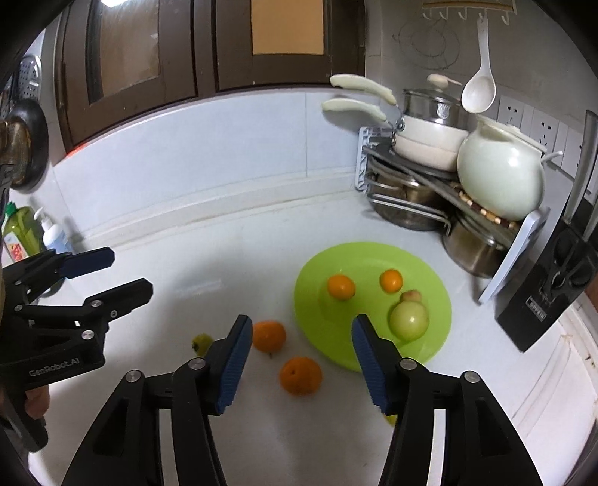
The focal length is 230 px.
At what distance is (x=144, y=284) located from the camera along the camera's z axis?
127 millimetres

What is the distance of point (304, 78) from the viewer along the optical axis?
15.97 inches

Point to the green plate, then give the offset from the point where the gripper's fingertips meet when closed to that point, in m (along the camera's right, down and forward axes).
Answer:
(310, 298), offset (0.009, 0.018, 0.164)

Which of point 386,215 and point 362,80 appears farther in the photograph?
point 386,215

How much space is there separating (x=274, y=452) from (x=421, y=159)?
47.0 centimetres

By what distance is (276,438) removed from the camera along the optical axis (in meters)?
0.175

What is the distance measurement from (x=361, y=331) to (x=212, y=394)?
70 millimetres

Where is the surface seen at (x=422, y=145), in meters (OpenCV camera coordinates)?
(0.210, -0.193, 0.330)

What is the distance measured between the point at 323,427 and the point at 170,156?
0.500 metres

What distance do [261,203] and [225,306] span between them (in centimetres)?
26.8

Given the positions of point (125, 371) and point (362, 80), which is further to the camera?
point (362, 80)

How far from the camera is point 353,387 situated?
217 mm

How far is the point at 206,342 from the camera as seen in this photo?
23.5cm

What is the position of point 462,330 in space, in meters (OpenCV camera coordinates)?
(0.225, 0.103, 0.255)

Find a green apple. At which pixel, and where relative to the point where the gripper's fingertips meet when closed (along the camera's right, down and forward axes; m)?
(409, 320), offset (0.118, 0.035, 0.102)

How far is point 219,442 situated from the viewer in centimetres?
16.6

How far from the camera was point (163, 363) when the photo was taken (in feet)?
0.756

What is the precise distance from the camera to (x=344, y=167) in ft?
1.718

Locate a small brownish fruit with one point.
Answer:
(410, 296)

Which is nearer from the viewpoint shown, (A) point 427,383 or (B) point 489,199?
(A) point 427,383
